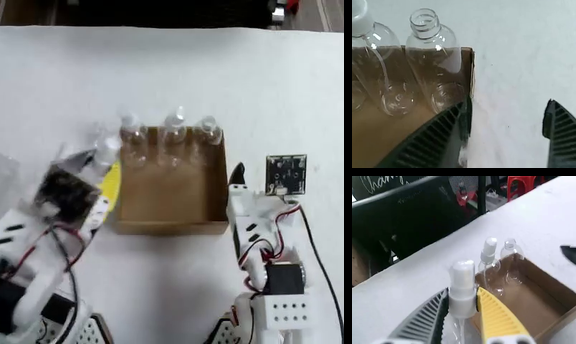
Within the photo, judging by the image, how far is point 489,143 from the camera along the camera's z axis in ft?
0.78

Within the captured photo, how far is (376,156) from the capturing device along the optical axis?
241 mm

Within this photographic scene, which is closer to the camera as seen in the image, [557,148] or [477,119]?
[557,148]

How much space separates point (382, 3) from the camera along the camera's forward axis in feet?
1.19

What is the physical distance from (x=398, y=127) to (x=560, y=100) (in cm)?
16.4

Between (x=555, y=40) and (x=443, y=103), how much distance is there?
15.6 centimetres

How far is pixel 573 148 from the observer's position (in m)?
0.10

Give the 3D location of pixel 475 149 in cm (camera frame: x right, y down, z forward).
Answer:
(1.1, 6.0, 23.4)

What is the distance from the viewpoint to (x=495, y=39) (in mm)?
306

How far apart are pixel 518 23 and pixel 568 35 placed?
2.50 inches

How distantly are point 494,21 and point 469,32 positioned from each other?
0.124 ft

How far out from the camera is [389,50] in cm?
20.0

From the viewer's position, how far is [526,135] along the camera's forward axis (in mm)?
237

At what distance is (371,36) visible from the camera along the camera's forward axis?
0.18 metres

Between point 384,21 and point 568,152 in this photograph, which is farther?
point 384,21

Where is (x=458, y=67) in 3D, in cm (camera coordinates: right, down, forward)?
(-0.5, -1.3, 20.8)

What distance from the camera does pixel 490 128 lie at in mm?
244

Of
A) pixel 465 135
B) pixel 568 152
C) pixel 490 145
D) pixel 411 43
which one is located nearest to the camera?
pixel 568 152

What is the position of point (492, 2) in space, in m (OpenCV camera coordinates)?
(0.040, -0.115, 0.344)

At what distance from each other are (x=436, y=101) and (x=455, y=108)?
123 mm

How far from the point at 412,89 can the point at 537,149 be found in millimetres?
137

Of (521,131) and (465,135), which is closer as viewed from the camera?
(465,135)

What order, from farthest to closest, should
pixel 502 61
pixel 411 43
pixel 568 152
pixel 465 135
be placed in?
1. pixel 502 61
2. pixel 411 43
3. pixel 465 135
4. pixel 568 152
